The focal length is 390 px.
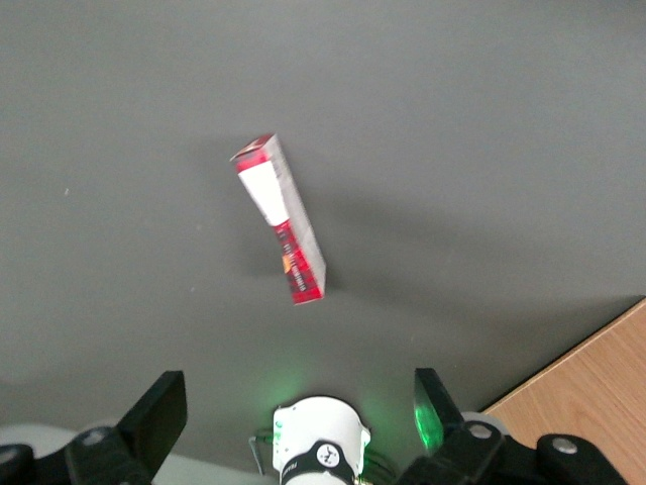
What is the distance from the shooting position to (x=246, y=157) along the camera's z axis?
45.4cm

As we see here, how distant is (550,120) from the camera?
51.4 cm

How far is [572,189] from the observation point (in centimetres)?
54.9

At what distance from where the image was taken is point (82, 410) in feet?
2.545

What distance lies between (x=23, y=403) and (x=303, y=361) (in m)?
0.577

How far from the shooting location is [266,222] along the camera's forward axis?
0.595 meters

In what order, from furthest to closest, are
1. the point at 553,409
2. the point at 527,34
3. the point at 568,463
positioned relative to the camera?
the point at 553,409, the point at 527,34, the point at 568,463

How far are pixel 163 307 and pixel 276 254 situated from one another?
227 mm

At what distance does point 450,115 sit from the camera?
1.702ft

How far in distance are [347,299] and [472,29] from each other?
0.415m

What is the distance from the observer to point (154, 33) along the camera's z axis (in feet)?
1.635

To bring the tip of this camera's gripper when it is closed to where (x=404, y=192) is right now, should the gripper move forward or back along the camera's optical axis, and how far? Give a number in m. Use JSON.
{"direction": "forward", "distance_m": 0.401}

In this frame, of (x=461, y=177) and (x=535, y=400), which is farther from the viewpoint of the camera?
(x=535, y=400)

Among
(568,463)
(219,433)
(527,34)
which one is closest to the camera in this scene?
(568,463)

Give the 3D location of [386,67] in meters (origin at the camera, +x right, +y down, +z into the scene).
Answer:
(0.077, -0.231, 0.499)

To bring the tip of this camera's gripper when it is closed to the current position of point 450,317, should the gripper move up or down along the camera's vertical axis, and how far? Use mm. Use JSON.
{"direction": "down", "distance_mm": 63}

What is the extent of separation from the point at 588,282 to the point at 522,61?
1.150 feet

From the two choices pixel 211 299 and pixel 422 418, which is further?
pixel 211 299

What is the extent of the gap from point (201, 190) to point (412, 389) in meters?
0.500

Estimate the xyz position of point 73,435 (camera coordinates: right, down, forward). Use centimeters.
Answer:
(-52.0, 38.7, 80.1)

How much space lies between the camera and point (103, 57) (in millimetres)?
513

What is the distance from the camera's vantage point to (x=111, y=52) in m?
0.510

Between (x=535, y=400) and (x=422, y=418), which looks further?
(x=535, y=400)

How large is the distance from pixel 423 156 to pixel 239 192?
0.269 m

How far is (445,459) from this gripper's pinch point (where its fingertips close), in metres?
0.083

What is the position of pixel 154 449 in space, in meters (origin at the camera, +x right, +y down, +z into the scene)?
(-0.054, 0.064, 0.123)

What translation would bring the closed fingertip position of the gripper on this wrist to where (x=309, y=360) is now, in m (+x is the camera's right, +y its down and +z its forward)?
(-0.017, 0.147, 0.533)
